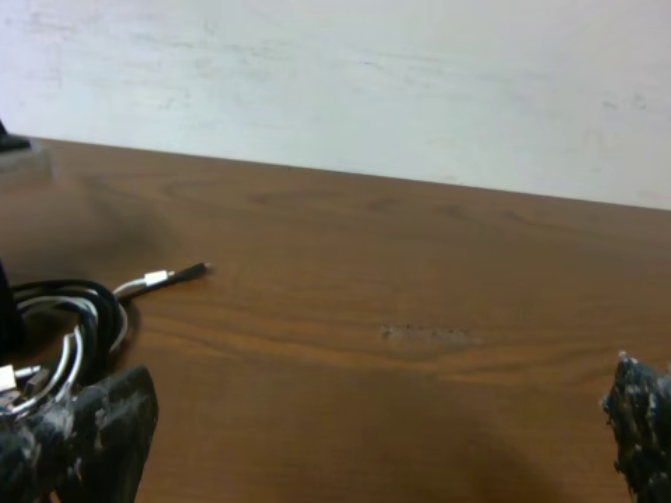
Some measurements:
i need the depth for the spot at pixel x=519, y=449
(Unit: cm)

27.3

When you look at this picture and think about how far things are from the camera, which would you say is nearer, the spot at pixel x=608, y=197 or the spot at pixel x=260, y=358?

spot at pixel x=260, y=358

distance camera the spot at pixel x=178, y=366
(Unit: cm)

31.8

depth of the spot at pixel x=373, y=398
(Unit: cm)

30.1

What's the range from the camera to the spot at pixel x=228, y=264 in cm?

42.0

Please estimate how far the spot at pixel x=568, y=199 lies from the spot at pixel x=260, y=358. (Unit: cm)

48.4

